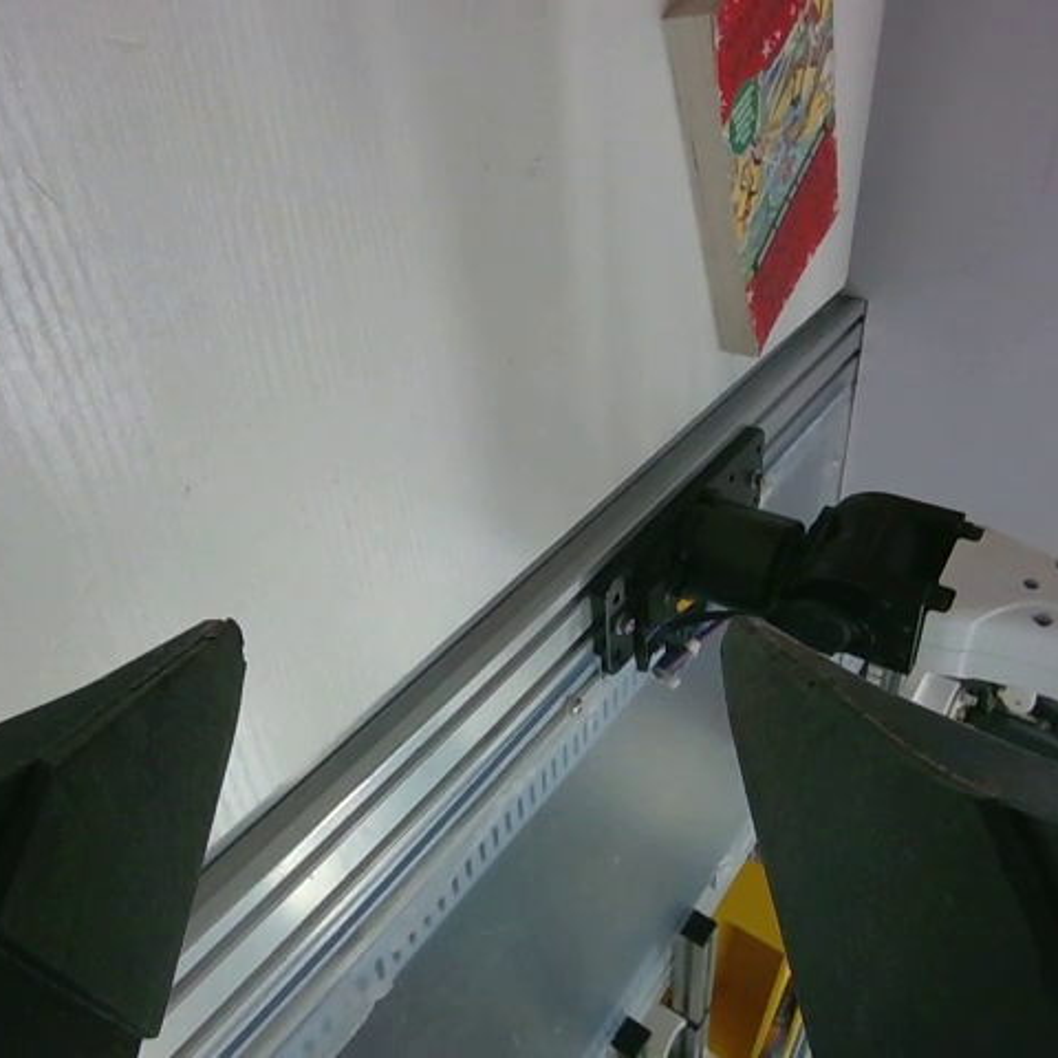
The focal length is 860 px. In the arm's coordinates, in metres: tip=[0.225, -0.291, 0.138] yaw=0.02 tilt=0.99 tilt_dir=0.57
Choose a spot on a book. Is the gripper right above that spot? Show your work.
Book: pixel (754, 60)
Where the gripper would land: (99, 486)
Gap right in the picture ≈ 0.326 m
Gap up in the picture ≈ 0.113 m
Picture right, in the arm's axes = (cos(yaw), sin(yaw)) = (cos(0.02), sin(0.02)) = (1.000, 0.020)
Picture up, in the arm's axes = (-sin(yaw), cos(yaw)) = (-0.020, 1.000)
Move = gap right × picture right + gap up × picture up = 0.326 × (1.000, 0.020) + 0.113 × (-0.020, 1.000) = (0.324, 0.120) m
New position = tip + move = (0.225, -0.291) + (0.324, 0.120) = (0.549, -0.171) m
Length of the move = √(0.324² + 0.120²) = 0.346 m
Lined up (within 0.02 m)? 0.346 ≥ 0.02, so no
